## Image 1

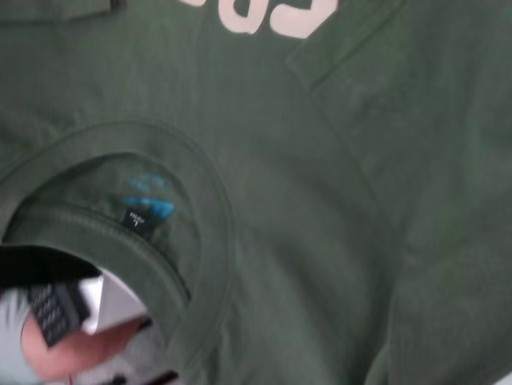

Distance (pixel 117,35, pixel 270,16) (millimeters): 121
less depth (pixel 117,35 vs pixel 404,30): pixel 404,30
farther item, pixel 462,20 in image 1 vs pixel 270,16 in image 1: pixel 270,16 in image 1
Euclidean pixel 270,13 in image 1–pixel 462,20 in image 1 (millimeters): 91
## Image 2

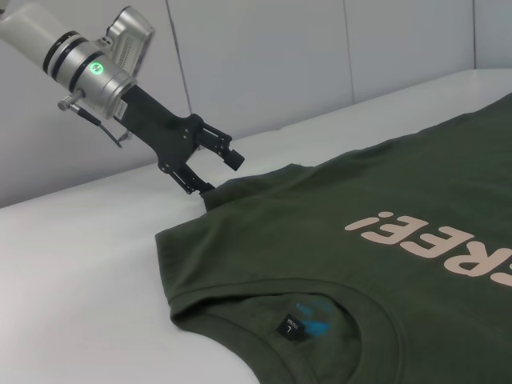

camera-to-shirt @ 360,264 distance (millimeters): 377
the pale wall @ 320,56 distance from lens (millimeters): 1022
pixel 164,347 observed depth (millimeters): 334
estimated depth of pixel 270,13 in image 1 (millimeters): 244
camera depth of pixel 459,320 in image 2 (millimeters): 291
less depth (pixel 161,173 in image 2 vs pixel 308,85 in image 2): pixel 161,173 in image 2
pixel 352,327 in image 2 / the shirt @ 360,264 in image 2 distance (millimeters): 86
